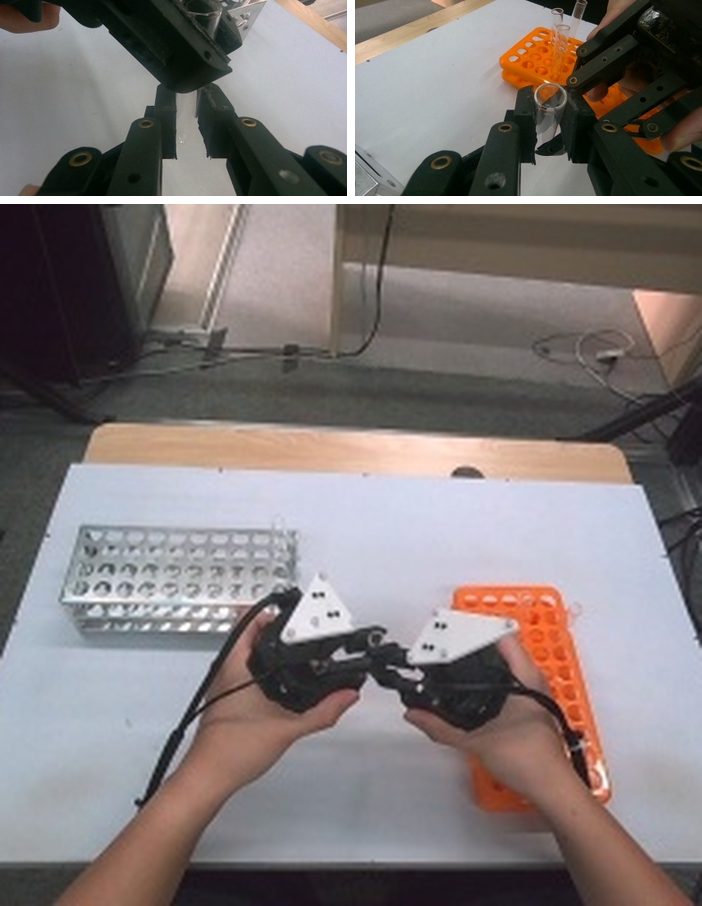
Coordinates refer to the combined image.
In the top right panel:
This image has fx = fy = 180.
### Find the distance between the surface at [569, 115] and the camera.
9 centimetres

### Length of the straight line joining the surface at [355, 107] and the surface at [466, 184]?
29 centimetres

### How far off is the surface at [355, 107] from whoever took this picture?
25 centimetres

### Compared with the surface at [516, 138], is the surface at [486, 55] closer to the camera?
Nope

### I'd like to know the distance between the surface at [451, 135] and the surface at [486, 55].
17 centimetres

